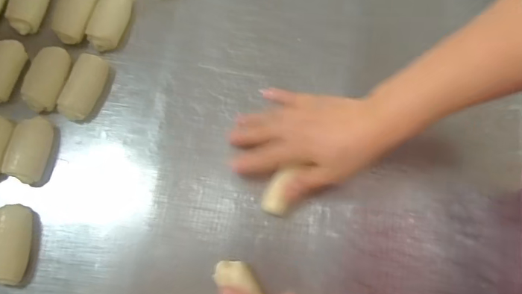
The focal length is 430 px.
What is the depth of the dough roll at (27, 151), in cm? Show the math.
Edges: (40, 116), (19, 181)
Physical size ≈ 7.2 cm
Apparent size = √((40 − 19)² + (181 − 116)²) = 68 px
Depth = focal length × physical size / apparent size = 430 × 7.2 / 68 = 45.5 cm
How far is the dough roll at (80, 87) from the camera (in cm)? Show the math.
Edges: (98, 56), (68, 119)
Physical size ≈ 7.7 cm
Apparent size = √((98 − 68)² + (119 − 56)²) = 70 px
Depth = focal length × physical size / apparent size = 430 × 7.7 / 70 = 47.3 cm
